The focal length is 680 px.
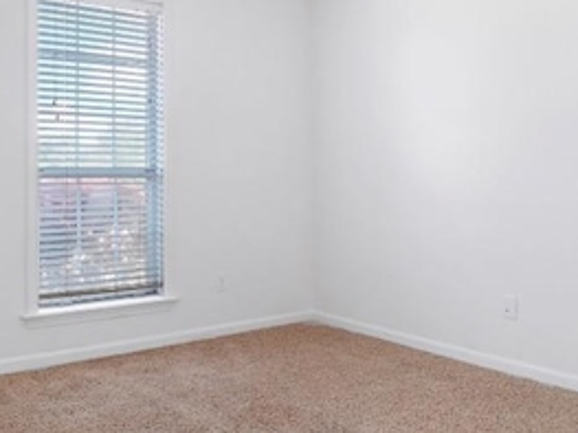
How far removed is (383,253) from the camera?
4627mm

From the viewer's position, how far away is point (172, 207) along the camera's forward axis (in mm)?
4462

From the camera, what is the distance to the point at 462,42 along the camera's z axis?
4.04 meters

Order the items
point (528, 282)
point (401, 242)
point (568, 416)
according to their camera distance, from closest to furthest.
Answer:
point (568, 416), point (528, 282), point (401, 242)

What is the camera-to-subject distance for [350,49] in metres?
4.78

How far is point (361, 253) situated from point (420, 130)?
3.24 feet

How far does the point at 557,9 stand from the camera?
11.6 feet

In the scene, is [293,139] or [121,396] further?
[293,139]

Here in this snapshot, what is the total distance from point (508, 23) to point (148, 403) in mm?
2779

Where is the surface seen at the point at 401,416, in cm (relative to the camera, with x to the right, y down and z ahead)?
(50, 89, 318)

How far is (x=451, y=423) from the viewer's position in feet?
10.2

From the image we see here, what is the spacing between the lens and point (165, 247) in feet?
14.6

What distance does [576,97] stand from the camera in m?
3.49

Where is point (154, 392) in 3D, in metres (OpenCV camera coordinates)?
(-0.69, 0.88, 3.51)

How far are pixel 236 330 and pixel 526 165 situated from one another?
2.23 m

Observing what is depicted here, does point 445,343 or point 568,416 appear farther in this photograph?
point 445,343

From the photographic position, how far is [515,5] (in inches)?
147

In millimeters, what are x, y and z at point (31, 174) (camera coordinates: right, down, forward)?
(-1490, -247, 3873)

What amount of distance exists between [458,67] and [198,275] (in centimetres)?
214

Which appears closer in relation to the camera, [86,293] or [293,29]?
[86,293]

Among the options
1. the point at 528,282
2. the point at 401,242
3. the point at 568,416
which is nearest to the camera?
the point at 568,416

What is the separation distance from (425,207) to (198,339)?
5.63ft

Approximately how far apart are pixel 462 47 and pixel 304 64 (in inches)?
55.4
